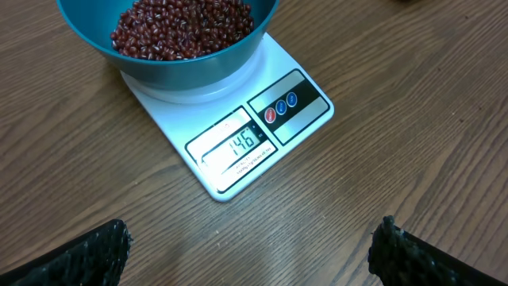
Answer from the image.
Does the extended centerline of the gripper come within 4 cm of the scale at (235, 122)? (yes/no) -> yes
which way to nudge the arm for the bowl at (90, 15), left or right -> left
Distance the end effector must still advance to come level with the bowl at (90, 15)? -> 0.161 m
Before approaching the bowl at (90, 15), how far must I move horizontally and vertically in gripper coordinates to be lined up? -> left: 0.133 m, up: 0.075 m
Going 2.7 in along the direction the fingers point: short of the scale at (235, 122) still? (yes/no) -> yes
